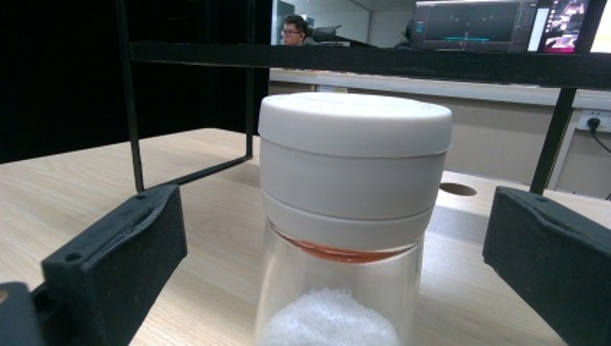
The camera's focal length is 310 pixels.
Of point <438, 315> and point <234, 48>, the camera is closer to point <438, 315>.
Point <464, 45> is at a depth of 6 feet.
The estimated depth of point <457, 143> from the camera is 5 feet.
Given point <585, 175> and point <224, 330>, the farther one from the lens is point <585, 175>.
